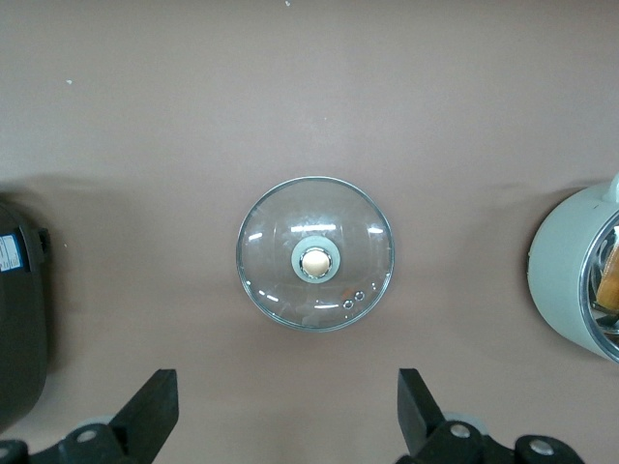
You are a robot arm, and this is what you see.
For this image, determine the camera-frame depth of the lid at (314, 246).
533 millimetres
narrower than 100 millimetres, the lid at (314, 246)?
nope
